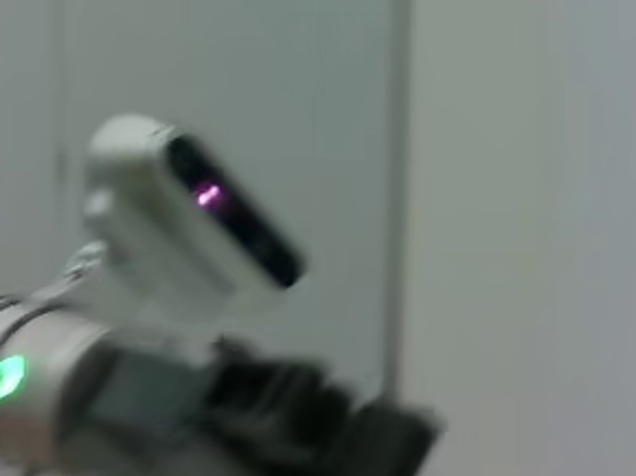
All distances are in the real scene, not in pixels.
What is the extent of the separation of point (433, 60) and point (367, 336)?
0.336m

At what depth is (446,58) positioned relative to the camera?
1172mm

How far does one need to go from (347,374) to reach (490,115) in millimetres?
428

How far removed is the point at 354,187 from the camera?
4.502 ft

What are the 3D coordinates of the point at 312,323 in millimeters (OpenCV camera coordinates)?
(-6, 89, 1396)

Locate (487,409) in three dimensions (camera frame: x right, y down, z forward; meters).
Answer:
(0.138, 0.139, 1.099)

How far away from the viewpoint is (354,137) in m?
1.363

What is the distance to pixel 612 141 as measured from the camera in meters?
0.857

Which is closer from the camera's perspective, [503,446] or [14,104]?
[503,446]

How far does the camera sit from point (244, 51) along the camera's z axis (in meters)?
1.339

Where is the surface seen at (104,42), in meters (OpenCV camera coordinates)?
(-0.215, -0.196, 1.325)

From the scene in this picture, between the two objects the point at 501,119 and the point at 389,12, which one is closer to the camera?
the point at 501,119

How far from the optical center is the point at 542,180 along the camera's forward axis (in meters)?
0.968

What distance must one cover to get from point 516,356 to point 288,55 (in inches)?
17.84

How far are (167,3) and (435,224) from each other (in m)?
0.361

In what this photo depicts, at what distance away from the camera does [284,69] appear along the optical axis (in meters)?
1.346

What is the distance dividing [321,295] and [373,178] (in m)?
0.134

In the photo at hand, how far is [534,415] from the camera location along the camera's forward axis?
3.304 feet

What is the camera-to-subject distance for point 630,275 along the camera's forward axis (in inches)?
33.33

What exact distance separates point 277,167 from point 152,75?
159mm
